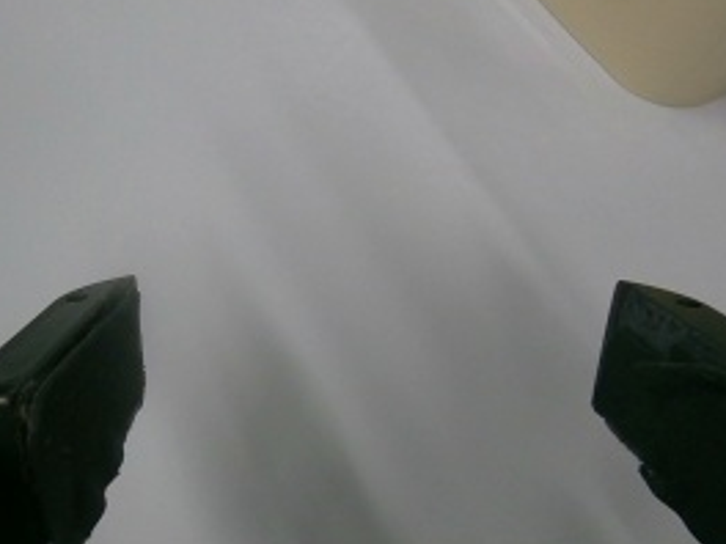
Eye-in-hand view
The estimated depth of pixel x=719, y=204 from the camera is 0.209 meters.
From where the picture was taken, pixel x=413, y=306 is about 0.182 meters away.
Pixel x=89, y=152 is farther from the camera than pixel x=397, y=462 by 0.025 meters.
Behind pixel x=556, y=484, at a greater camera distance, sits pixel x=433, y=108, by 0.044 meters.
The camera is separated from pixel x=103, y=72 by 0.202 meters.
